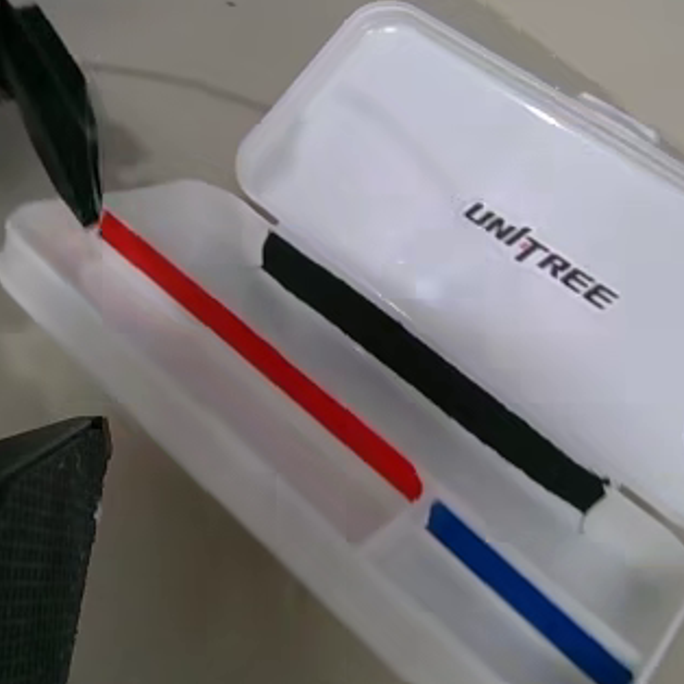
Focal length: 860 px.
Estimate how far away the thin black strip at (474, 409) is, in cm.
26.3
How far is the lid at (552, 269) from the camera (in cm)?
23.8
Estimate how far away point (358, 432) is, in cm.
25.0
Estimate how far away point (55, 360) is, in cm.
26.5
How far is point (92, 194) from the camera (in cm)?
21.4
